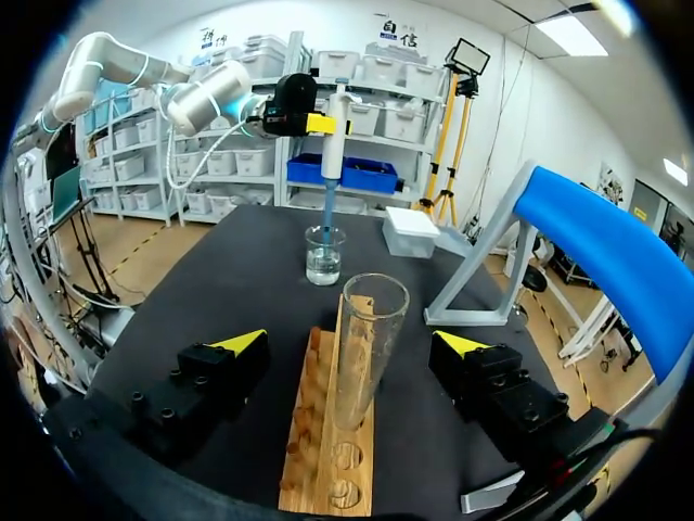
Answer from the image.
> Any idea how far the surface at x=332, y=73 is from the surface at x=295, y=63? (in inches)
11.7 inches
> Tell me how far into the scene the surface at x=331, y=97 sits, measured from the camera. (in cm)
24.7 centimeters
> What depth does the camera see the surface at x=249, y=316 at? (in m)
0.301 meters
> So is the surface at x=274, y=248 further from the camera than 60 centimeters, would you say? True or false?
false
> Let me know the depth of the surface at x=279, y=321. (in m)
0.304 meters
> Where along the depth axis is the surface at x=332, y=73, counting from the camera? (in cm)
127.7 centimeters
